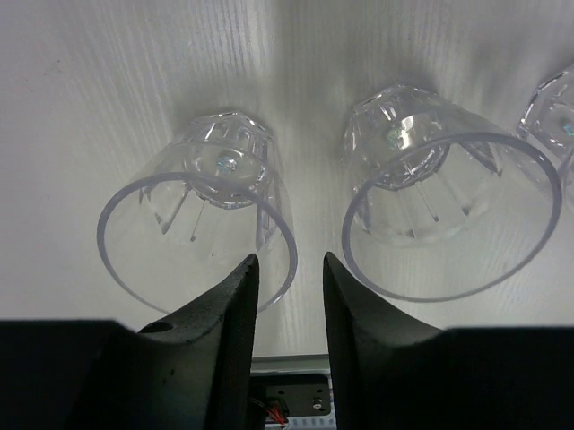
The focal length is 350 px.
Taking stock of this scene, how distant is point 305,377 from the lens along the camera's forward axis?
0.356m

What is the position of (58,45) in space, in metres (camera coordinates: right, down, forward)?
(-0.122, -0.090, 0.182)

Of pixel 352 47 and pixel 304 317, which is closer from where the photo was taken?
pixel 352 47

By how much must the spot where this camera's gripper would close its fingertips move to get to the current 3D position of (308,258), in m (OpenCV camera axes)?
(0.014, 0.013, 0.118)

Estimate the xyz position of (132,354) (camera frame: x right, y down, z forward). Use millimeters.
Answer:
(-19, 17, 42)

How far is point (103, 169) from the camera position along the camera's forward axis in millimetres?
225

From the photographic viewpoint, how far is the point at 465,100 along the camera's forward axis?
0.197 meters

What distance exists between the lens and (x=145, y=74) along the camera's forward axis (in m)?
0.190

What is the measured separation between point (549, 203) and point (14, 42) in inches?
10.34

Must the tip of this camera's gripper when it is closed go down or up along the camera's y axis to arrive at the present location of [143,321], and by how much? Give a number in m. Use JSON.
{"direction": "down", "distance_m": 0.076}

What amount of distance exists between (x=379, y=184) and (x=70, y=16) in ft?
0.635

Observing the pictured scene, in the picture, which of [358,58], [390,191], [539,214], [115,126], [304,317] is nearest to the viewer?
[539,214]

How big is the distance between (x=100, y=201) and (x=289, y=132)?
5.45 inches

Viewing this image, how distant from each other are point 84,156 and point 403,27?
20.0 centimetres

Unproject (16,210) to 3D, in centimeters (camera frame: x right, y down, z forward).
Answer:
(-19.4, -0.4, 24.4)

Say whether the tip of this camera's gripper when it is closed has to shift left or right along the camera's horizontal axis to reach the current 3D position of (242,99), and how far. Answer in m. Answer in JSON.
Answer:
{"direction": "left", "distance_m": 0.026}

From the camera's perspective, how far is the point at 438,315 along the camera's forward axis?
0.306 meters

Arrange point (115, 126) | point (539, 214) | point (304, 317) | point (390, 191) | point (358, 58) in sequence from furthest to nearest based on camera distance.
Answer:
point (304, 317) → point (390, 191) → point (115, 126) → point (358, 58) → point (539, 214)

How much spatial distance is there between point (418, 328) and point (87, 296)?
304 millimetres

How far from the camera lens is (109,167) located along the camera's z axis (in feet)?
0.732

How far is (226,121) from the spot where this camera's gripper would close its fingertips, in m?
0.097

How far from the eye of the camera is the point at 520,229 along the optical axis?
5.95 inches

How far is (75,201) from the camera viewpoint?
0.239 m

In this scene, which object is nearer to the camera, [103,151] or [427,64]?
[427,64]

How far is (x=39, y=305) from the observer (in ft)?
0.996

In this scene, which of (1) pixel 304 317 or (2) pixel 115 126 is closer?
(2) pixel 115 126

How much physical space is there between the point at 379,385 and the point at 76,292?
12.19 inches
